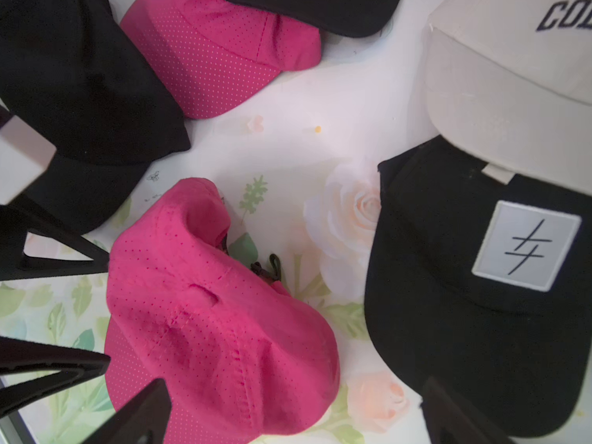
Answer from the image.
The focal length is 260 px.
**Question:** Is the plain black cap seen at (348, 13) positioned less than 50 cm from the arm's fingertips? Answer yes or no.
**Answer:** Yes

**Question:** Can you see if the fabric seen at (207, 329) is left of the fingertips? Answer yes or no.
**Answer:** Yes

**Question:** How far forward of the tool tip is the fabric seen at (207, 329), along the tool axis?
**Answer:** 5.4 cm

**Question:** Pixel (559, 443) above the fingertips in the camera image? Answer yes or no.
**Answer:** No

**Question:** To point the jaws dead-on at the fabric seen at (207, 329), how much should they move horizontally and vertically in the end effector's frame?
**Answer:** 5.4 cm to the left and 2.8 cm down

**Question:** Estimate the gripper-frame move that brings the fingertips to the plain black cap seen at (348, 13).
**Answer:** 4.7 cm to the right, 15.4 cm up and 24.9 cm forward

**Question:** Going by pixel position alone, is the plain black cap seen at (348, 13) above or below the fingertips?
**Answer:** Above

